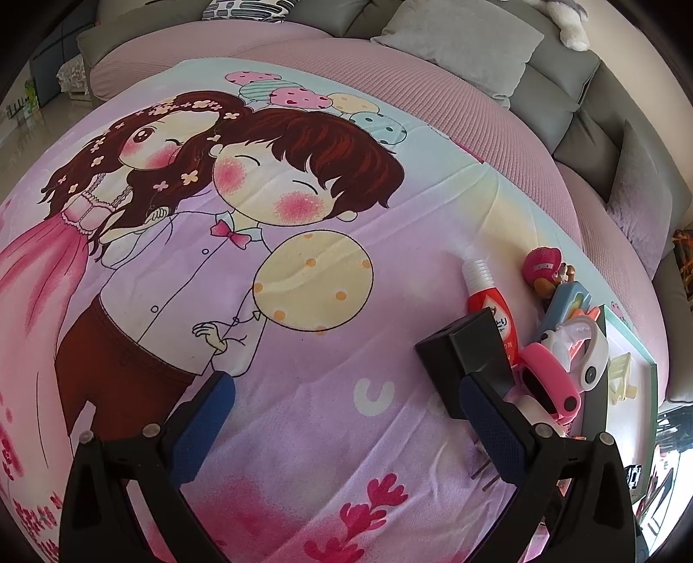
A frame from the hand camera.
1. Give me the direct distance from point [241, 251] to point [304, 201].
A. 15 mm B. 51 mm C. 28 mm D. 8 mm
B
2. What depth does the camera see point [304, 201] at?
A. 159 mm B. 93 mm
A
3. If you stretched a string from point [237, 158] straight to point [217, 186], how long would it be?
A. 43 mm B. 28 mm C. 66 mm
B
